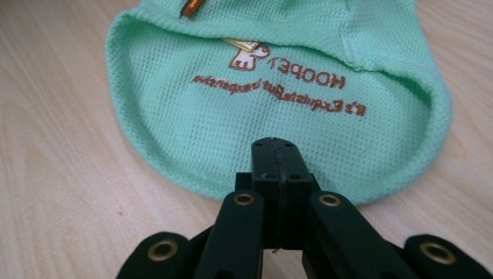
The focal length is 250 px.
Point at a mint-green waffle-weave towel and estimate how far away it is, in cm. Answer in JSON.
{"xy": [336, 88], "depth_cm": 14.0}
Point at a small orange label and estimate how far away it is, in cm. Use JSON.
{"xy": [185, 13], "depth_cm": 15.6}
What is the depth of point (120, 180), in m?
0.128
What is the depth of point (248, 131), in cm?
13.2
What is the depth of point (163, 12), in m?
0.157
